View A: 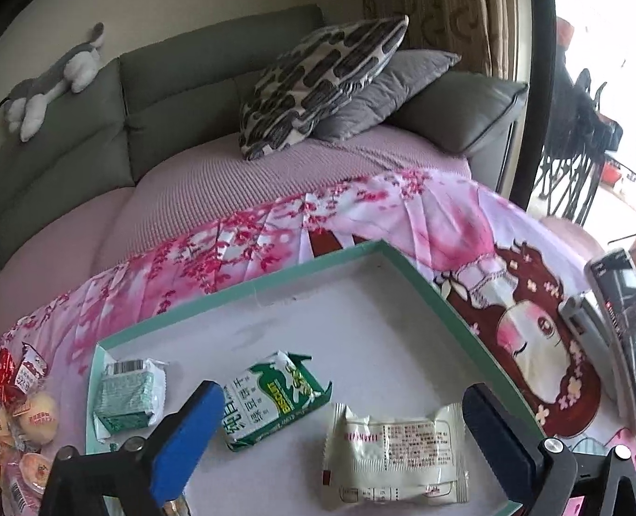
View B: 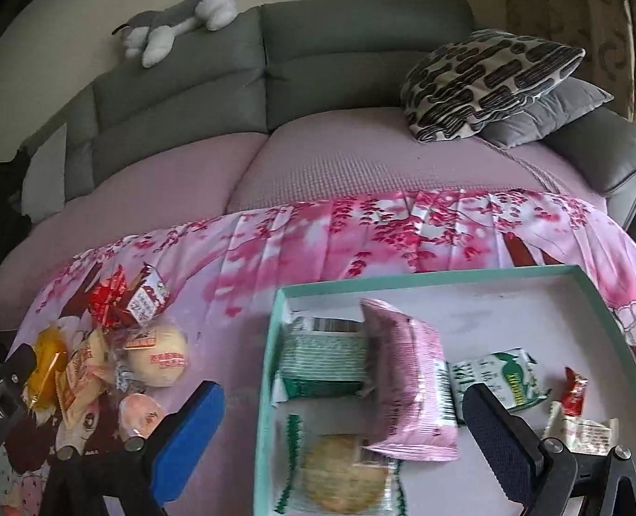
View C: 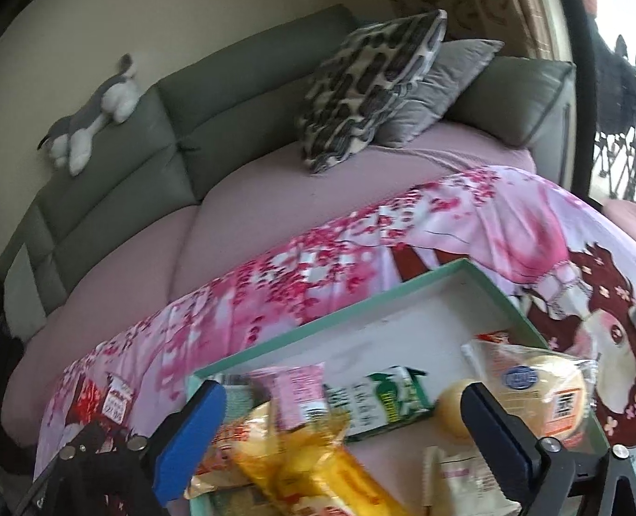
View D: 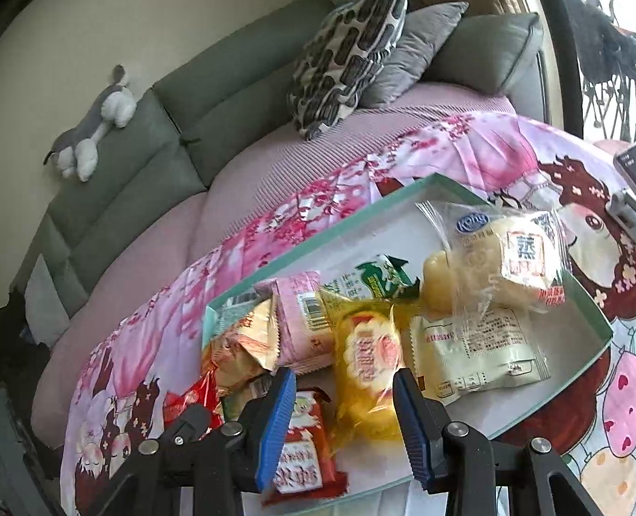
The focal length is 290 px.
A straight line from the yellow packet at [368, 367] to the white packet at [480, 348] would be 2.8 in long.
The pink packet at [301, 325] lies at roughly 8.1 in from the camera.
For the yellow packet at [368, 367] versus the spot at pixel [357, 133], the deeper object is the spot at pixel [357, 133].
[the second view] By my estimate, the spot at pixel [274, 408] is 6.8 in from the camera.
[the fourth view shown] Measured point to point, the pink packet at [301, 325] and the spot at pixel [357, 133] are 17.0 in apart.
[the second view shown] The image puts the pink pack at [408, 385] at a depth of 5.4 in.
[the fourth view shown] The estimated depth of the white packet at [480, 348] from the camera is 5.8 in.
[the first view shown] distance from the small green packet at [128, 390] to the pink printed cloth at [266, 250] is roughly 8.0 in
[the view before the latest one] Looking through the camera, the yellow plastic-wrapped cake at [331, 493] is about 4.1 in away.
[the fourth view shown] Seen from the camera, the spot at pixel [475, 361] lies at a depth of 5.7 in.
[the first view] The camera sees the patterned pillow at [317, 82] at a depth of 18.6 in.
